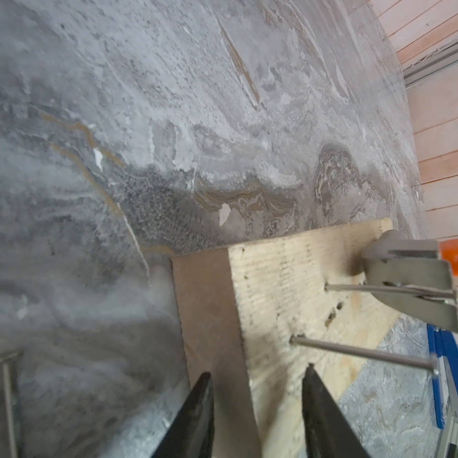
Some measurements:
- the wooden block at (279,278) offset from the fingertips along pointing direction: 2.2 centimeters
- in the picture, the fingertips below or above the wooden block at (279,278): below
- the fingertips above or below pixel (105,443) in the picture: above
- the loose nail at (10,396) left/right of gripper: left
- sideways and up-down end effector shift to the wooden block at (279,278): right by 0.8 centimeters; up by 2.7 centimeters
